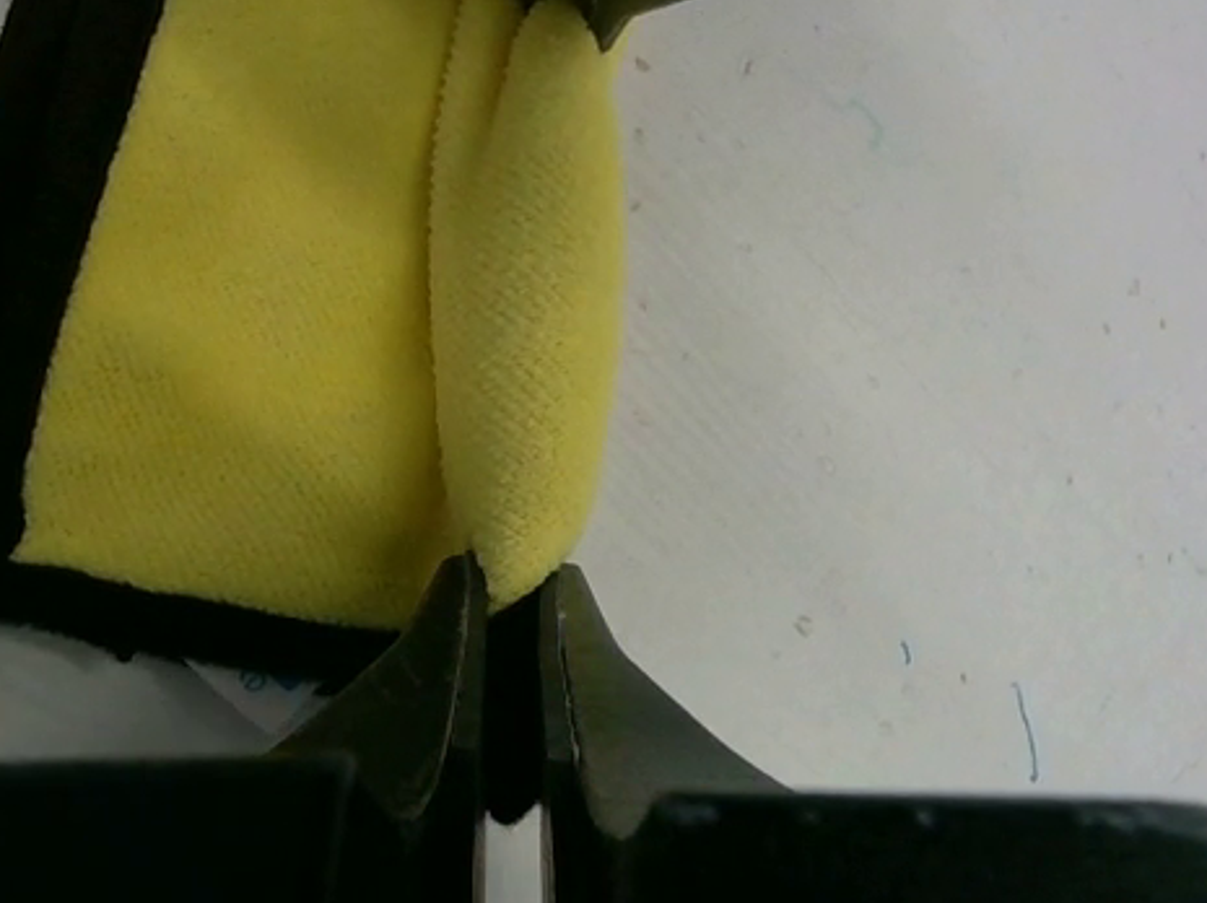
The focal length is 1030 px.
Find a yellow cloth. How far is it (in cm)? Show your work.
Location: (333, 367)
Edge pixels: (111, 176), (622, 270)
Size in pixels = sqrt((622 - 111)^2 + (270 - 176)^2) = 520 px
Real size ≈ 7.6 cm
Depth = focal length * real size / size in pixels = 1030 * 7.6 / 520 = 15.1 cm
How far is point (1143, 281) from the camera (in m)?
0.29
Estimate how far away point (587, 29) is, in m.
0.17
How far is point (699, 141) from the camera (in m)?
0.22
